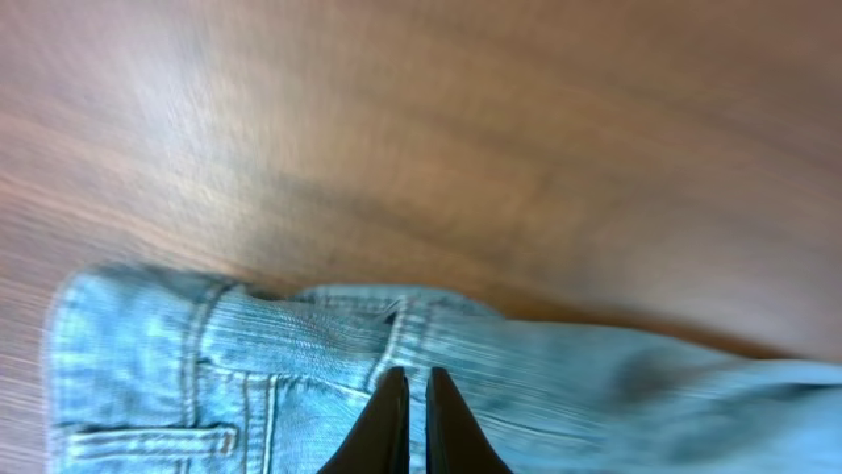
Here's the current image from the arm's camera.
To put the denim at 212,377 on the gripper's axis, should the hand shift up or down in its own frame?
down
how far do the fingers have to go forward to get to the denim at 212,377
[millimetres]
71 millimetres
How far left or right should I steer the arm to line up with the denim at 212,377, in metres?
left 0.093 metres
